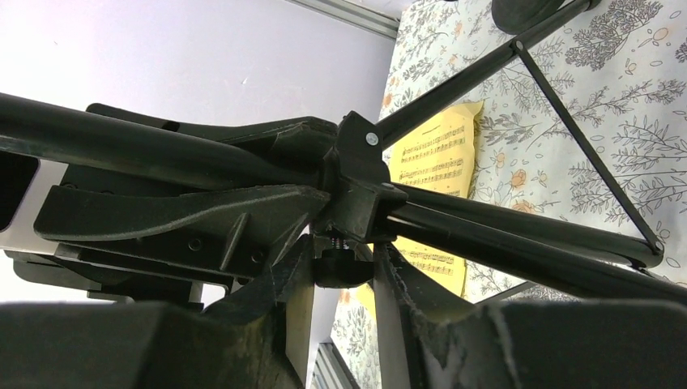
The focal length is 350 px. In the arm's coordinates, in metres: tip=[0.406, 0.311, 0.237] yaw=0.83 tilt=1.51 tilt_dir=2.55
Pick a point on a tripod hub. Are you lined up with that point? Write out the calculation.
Tripod hub: pixel (357, 173)
Going straight down, the gripper lands at: (344, 241)
Gap right in the picture ≈ 0.027 m
Gap up in the picture ≈ 0.016 m
Picture right, in the arm's axes = (cos(yaw), sin(yaw)) = (cos(0.83), sin(0.83)) = (0.675, 0.738)
Picture up, in the arm's axes = (-sin(yaw), cos(yaw)) = (-0.738, 0.675)
Move = gap right × picture right + gap up × picture up = 0.027 × (0.675, 0.738) + 0.016 × (-0.738, 0.675) = (0.006, 0.031) m
New position = tip + move = (0.406, 0.311) + (0.006, 0.031) = (0.412, 0.342) m
Distance to move = √(0.006² + 0.031²) = 0.032 m
Lined up (within 0.02 m)? 0.032 ≥ 0.02, so no
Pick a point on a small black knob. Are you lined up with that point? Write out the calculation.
Small black knob: pixel (343, 268)
Going straight down, the gripper lands at: (344, 241)
Gap right in the picture ≈ 0.010 m
Gap up in the picture ≈ -0.015 m
Picture right, in the arm's axes = (cos(yaw), sin(yaw)) = (cos(0.83), sin(0.83)) = (0.675, 0.738)
Picture up, in the arm's axes = (-sin(yaw), cos(yaw)) = (-0.738, 0.675)
Move = gap right × picture right + gap up × picture up = 0.010 × (0.675, 0.738) + (-0.015) × (-0.738, 0.675) = (0.018, -0.003) m
New position = tip + move = (0.406, 0.311) + (0.018, -0.003) = (0.424, 0.308) m
Distance to move = √(0.018² + (-0.003)²) = 0.018 m
Lined up (within 0.02 m)? 0.018 < 0.02, so yes
